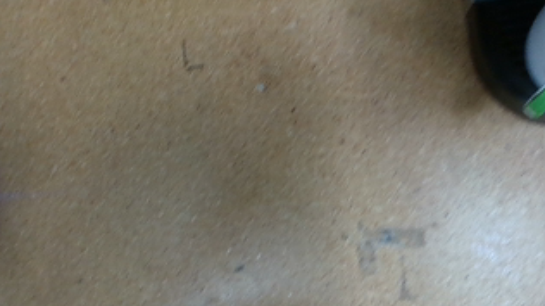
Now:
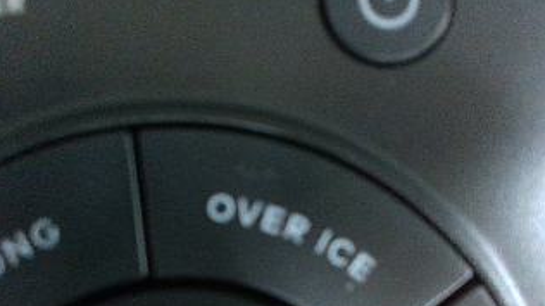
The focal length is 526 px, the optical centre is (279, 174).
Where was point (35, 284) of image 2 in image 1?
out of view
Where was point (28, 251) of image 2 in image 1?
out of view
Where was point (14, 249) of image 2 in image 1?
out of view
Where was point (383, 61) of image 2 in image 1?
out of view
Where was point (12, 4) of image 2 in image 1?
out of view
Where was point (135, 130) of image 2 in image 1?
out of view
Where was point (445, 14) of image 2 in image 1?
out of view
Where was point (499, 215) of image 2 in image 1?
out of view
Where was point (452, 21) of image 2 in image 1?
out of view
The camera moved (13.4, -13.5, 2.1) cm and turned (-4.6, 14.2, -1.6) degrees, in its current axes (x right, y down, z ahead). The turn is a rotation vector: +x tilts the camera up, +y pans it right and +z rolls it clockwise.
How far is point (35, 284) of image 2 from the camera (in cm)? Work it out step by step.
In image 1: out of view, so can't triangulate
Depth by eye ≈ 4.4 cm
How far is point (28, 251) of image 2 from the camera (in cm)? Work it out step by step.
In image 1: out of view, so can't triangulate
Depth by eye ≈ 4.4 cm
